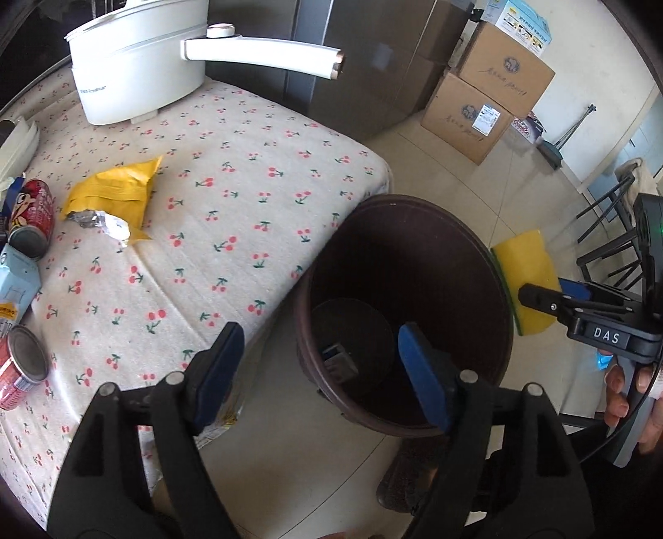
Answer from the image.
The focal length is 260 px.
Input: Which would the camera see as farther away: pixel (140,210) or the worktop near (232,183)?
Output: The worktop near (232,183).
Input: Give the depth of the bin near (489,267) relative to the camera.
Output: 10.7 inches.
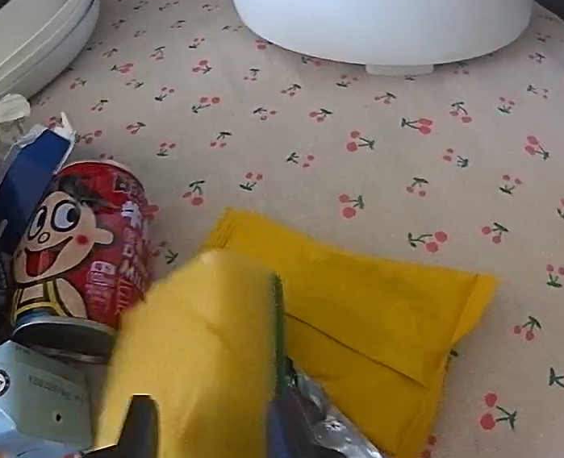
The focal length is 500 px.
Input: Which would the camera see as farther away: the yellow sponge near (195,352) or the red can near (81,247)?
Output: The red can.
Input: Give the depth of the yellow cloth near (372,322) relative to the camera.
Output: 7.1 inches.
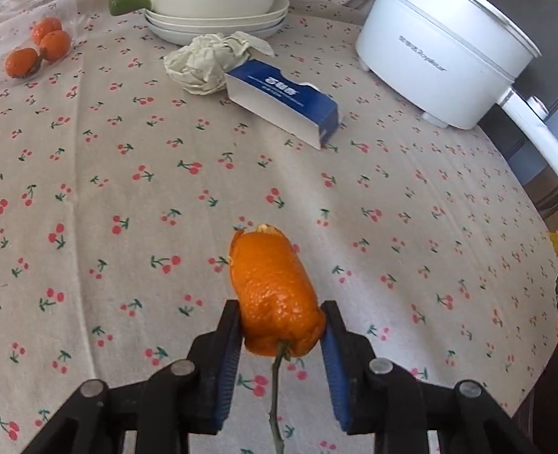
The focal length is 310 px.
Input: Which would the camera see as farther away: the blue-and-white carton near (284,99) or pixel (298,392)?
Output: The blue-and-white carton near (284,99).
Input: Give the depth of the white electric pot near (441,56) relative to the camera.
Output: 10.4 inches.
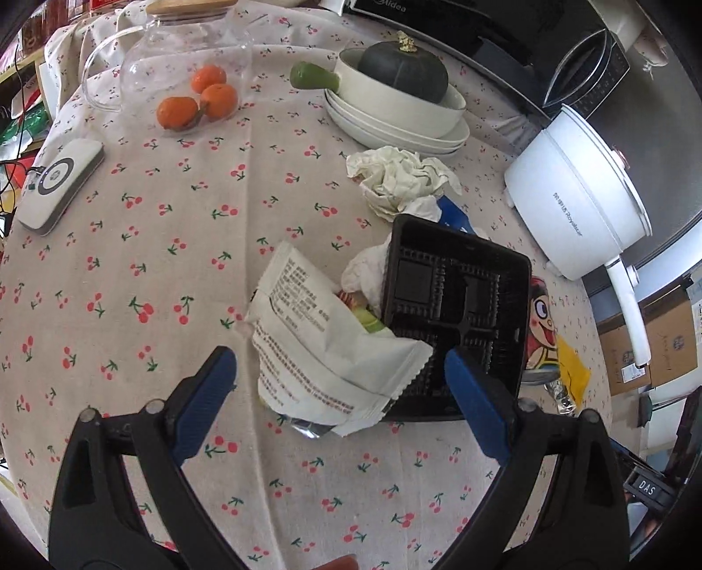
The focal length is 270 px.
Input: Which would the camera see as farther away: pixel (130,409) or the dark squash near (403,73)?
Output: The dark squash near (403,73).
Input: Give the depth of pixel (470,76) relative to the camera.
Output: 11.3 inches.
